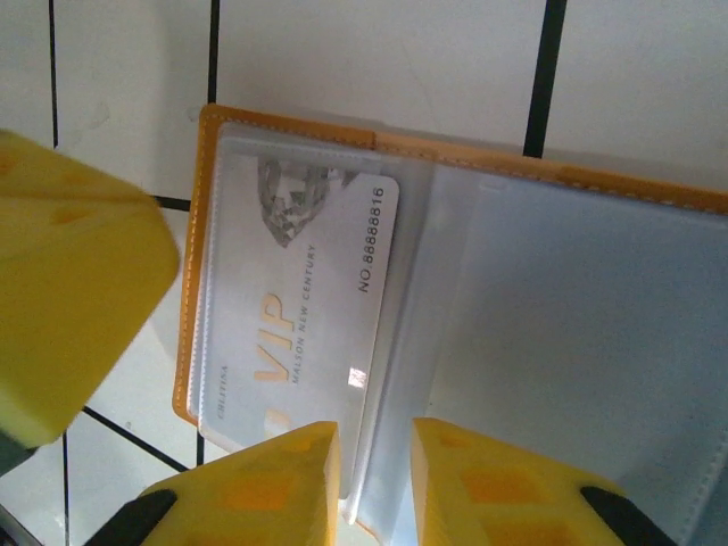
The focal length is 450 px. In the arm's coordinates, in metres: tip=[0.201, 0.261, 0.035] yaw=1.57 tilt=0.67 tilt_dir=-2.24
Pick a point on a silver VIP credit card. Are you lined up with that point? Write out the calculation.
Silver VIP credit card: at (302, 308)
Going straight down, the gripper lands at: (409, 417)
Offset right in the image ≈ -0.030 m
Offset up in the image ≈ 0.025 m
Image right, in the arm's axes = (cos(yaw), sin(yaw)) = (cos(1.57), sin(1.57)) = (0.001, 1.000)
Image up, in the arm's axes = (-sin(yaw), cos(yaw)) = (-1.000, 0.001)
Move = offset right × image right + offset up × image up = -0.030 × (0.001, 1.000) + 0.025 × (-1.000, 0.001) = (-0.025, -0.030) m
Target = tip + move = (0.201, 0.261) + (-0.025, -0.030) = (0.176, 0.231) m
Distance to move = √((-0.025)² + (-0.030)²) = 0.039 m
Lined up (within 0.02 m)? 0.039 ≥ 0.02, so no
